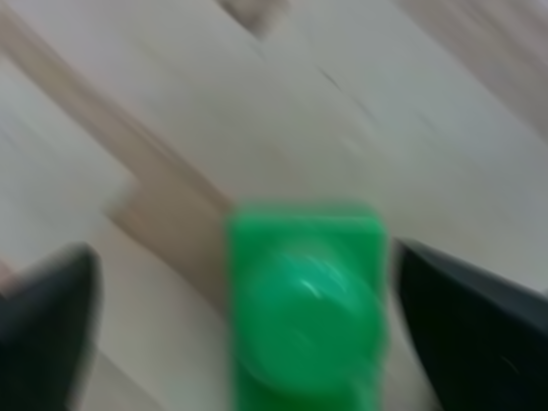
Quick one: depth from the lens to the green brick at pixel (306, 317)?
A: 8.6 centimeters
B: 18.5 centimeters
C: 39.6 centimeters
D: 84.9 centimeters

A

